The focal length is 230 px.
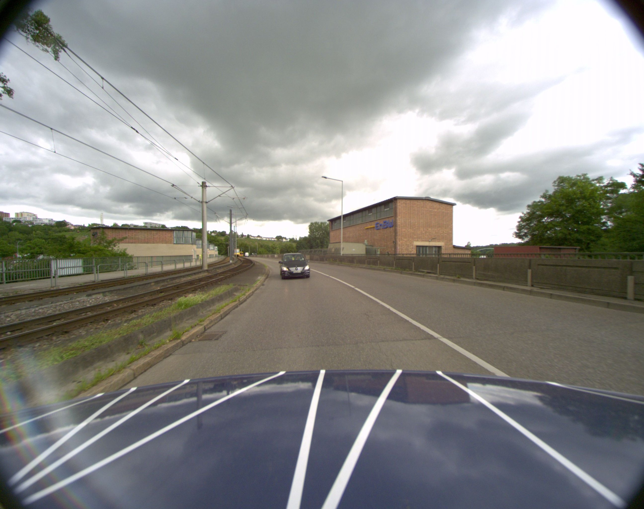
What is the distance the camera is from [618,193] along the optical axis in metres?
34.2

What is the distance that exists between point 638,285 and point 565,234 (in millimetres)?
38530

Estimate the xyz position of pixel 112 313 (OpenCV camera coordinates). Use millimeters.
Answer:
(-6061, 1632, 6515)

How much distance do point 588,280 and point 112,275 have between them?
81.3ft

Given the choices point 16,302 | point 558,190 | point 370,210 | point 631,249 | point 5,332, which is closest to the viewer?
point 5,332

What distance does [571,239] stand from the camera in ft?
104

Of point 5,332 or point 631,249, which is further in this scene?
point 631,249

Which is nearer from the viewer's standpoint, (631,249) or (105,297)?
(105,297)

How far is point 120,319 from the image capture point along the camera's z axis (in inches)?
218

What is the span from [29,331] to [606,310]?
42.1ft

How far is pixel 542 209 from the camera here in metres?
37.0

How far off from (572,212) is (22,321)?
5030 centimetres

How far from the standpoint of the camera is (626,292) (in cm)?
508

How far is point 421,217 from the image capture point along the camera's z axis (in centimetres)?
3213

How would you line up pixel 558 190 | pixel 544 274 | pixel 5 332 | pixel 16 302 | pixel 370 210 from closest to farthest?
1. pixel 5 332
2. pixel 544 274
3. pixel 16 302
4. pixel 370 210
5. pixel 558 190

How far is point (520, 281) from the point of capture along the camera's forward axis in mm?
7474

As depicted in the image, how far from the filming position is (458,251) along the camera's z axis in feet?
115

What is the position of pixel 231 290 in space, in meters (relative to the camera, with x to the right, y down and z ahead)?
(-3.47, 1.26, 8.55)

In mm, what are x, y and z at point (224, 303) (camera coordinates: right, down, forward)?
(-3131, 1451, 7144)

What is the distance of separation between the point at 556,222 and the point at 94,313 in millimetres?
49003

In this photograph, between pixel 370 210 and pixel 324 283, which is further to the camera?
pixel 370 210

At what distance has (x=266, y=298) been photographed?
8.70 metres

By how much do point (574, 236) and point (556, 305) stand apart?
38.1 meters
